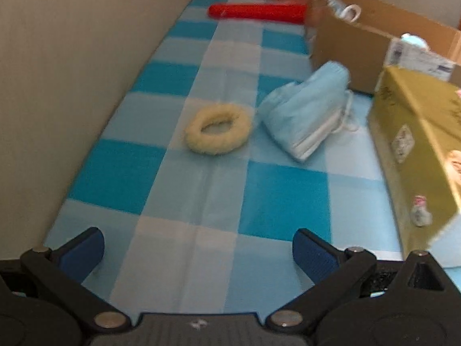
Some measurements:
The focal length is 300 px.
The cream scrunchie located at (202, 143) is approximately 4cm in width.
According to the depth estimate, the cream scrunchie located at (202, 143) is 19cm from the camera.
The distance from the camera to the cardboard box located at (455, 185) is 11cm.
